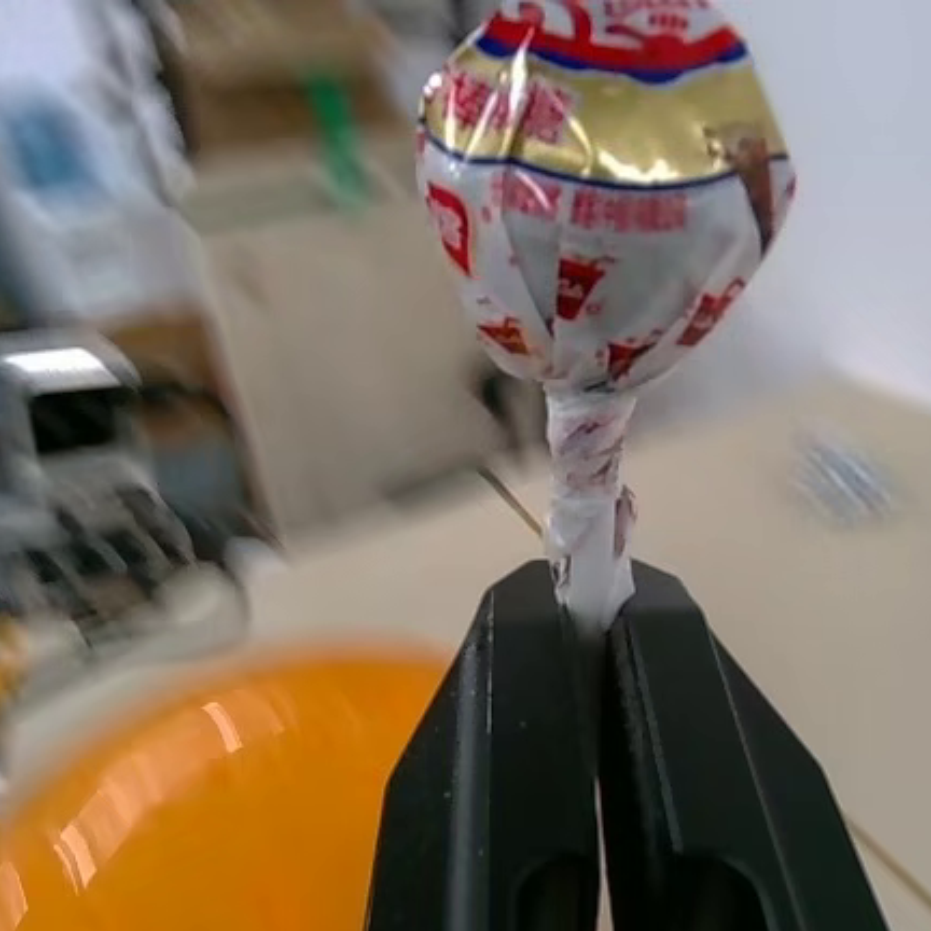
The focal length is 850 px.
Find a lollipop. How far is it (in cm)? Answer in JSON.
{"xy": [602, 182], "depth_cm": 6.7}
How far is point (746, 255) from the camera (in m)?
0.073
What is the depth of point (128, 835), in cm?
22.4
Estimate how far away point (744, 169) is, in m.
0.071
